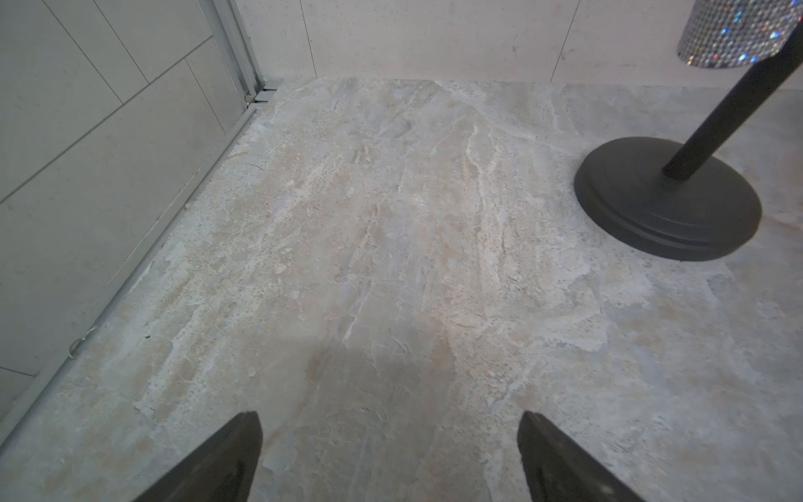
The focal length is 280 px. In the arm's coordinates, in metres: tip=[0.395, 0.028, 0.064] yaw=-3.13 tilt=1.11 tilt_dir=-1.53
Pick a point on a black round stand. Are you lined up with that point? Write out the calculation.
Black round stand: at (684, 216)
Spot straight below the gripper: (399, 435)
Error right in the picture ≈ 0.185 m
Error up in the picture ≈ 0.112 m
Picture right, in the arm's axes = (cos(yaw), sin(yaw)) = (cos(-3.13), sin(-3.13)) = (-1.000, -0.012)
Picture up, in the arm's axes = (-sin(yaw), cos(yaw)) = (0.012, -1.000)
Move = error right · picture right + error up · picture up = 0.185 · (-1.000, -0.012) + 0.112 · (0.012, -1.000) = (-0.184, -0.114) m
New position = tip + move = (0.395, 0.028) + (-0.184, -0.114) = (0.211, -0.086) m
Length of the move = √((-0.184)² + (-0.114)²) = 0.216 m
Lined up (within 0.02 m)? 0.216 ≥ 0.02, so no
